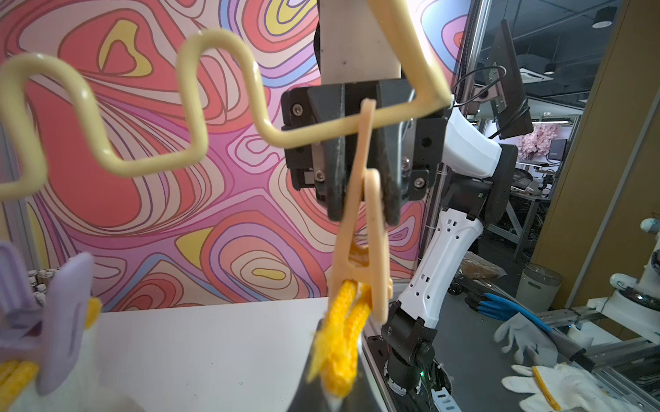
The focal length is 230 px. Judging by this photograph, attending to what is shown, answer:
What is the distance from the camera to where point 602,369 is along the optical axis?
533 millimetres

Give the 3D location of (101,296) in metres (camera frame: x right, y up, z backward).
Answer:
(-0.564, -0.216, -0.564)

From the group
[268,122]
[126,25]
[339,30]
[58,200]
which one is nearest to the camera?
[268,122]

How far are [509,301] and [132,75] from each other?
100.7cm

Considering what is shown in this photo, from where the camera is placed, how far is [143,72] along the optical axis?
0.469 metres

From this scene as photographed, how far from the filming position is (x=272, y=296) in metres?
0.684

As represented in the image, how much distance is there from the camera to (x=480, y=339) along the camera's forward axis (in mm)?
575

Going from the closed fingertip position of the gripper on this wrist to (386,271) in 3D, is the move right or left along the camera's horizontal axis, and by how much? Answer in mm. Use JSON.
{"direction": "right", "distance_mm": 20}

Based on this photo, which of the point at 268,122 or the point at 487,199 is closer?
the point at 268,122

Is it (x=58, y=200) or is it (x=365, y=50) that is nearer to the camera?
(x=365, y=50)

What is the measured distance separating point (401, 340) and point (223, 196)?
489 mm

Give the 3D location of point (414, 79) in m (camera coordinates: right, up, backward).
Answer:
(0.025, 0.035, -0.070)

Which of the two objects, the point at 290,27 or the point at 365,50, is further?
the point at 290,27

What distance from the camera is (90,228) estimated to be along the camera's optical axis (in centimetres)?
52.2

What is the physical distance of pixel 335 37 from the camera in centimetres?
14.0

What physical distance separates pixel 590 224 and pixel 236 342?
2567 mm

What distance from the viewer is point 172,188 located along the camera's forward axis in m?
0.539

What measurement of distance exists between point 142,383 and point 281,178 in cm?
44.8

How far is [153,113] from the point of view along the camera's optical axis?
1.609ft

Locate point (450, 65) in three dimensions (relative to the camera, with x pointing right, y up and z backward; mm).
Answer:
(330, 357, -641)

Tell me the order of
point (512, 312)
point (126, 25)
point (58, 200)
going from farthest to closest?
point (512, 312), point (58, 200), point (126, 25)

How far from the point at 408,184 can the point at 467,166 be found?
0.263 m

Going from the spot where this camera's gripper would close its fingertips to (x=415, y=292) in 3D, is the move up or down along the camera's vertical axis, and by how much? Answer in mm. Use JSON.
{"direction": "down", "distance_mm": 103}

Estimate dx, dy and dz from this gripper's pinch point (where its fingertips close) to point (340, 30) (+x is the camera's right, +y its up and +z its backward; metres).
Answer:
(0.005, 0.147, -0.042)

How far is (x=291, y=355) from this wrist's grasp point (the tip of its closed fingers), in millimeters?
464

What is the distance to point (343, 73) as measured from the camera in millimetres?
150

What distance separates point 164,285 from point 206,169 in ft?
1.018
